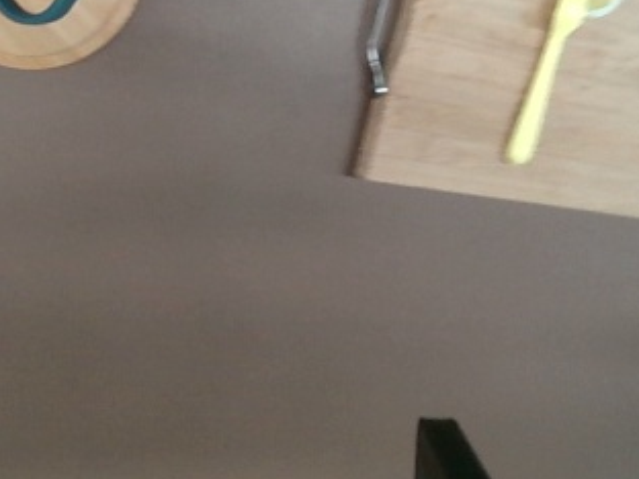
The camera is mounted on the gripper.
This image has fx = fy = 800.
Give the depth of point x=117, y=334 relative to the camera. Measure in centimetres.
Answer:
about 55.3 cm
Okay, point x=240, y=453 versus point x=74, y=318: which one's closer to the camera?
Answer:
point x=74, y=318
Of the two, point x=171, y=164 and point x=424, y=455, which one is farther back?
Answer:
point x=171, y=164
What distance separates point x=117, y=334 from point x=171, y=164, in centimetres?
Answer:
about 12.6 cm
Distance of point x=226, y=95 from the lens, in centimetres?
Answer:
about 53.1 cm
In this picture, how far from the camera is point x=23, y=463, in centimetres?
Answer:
about 55.2 cm
